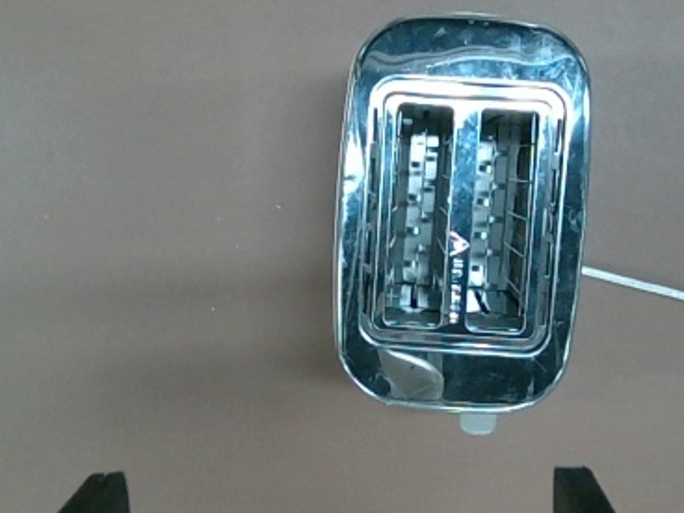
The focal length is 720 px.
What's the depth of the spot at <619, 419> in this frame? Approx. 63cm.
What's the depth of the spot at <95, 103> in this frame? Approx. 64cm.
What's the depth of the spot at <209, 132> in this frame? Approx. 64cm.
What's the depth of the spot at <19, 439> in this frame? Approx. 69cm.
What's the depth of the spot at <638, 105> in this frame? Approx. 59cm.
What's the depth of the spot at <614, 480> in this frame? Approx. 64cm.
